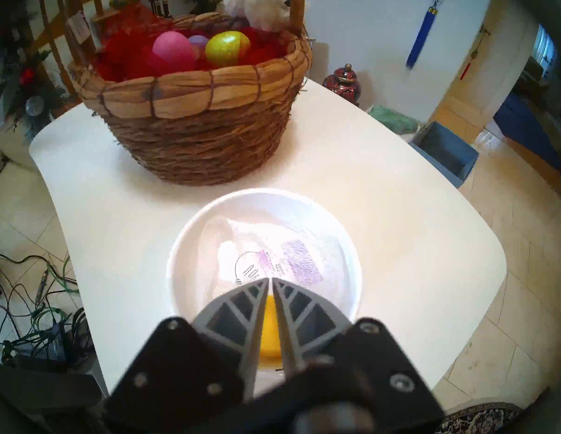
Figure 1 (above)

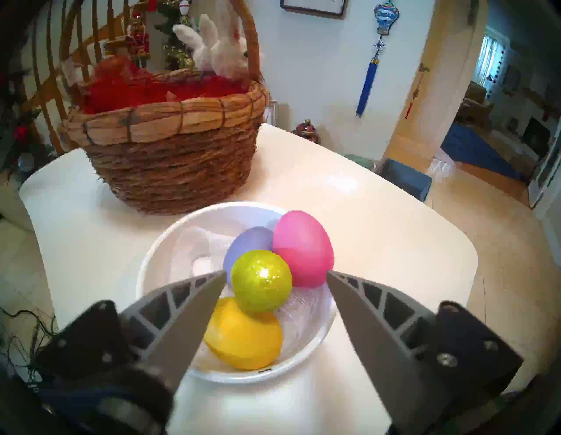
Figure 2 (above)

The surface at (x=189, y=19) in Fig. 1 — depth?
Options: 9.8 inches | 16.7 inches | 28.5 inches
9.8 inches

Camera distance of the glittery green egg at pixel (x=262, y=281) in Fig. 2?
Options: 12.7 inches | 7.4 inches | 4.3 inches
4.3 inches

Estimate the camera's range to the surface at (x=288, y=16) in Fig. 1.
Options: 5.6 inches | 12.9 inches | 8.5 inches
8.5 inches

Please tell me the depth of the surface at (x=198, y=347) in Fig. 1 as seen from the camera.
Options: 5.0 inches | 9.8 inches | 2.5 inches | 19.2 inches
2.5 inches

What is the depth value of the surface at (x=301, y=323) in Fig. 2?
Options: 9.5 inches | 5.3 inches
5.3 inches

